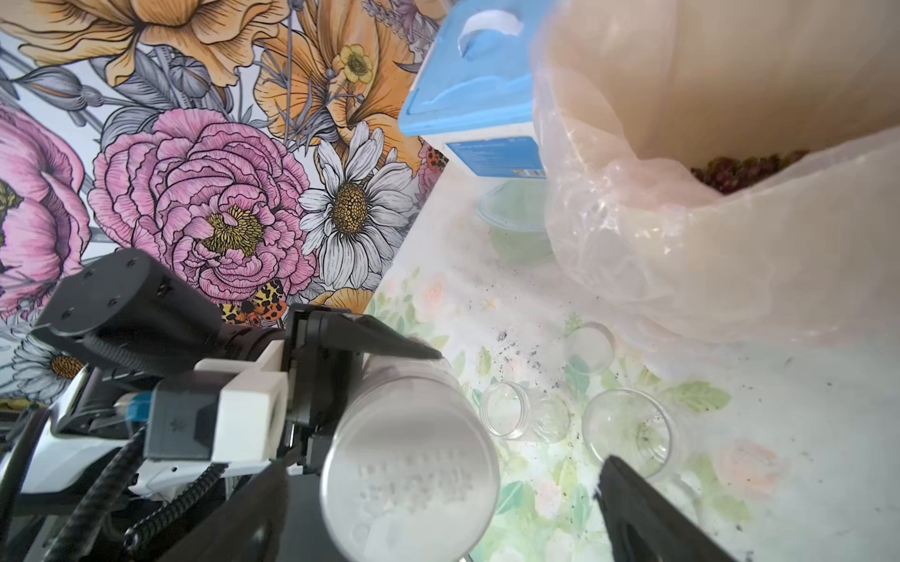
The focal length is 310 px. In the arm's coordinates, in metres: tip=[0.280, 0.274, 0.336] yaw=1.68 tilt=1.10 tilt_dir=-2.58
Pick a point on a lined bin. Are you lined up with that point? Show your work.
Lined bin: at (706, 97)
Where the gripper would land, going straight down: (484, 472)
Offset right in the picture ≈ 0.133 m
Offset up in the picture ≈ 0.289 m
Picture right, in the arm's axes = (cos(yaw), sin(yaw)) = (cos(1.68), sin(1.68)) = (-0.109, 0.994)
Picture up, in the arm's axes = (-sin(yaw), cos(yaw)) = (-0.994, -0.109)
Move = offset right * picture right + offset up * picture up = 0.133 * (-0.109, 0.994) + 0.289 * (-0.994, -0.109) = (-0.302, 0.101) m
Goal = tip + move = (0.280, 0.274) + (-0.302, 0.101) = (-0.022, 0.375) m
Distance to move = sqrt((-0.302)^2 + 0.101^2) = 0.318 m
Lined up (within 0.02 m)? 0.318 >= 0.02, so no
